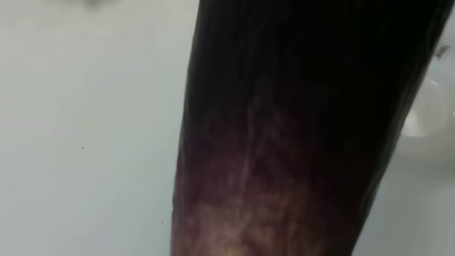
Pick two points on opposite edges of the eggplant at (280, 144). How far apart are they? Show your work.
True size ≈ 3.2 cm
Edge pixels: (183, 108), (378, 182)
Apparent size = √((378 - 183)² + (182 - 108)²) = 209 px
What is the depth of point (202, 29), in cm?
8.7
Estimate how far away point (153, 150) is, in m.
0.405
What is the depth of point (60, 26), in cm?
42.5
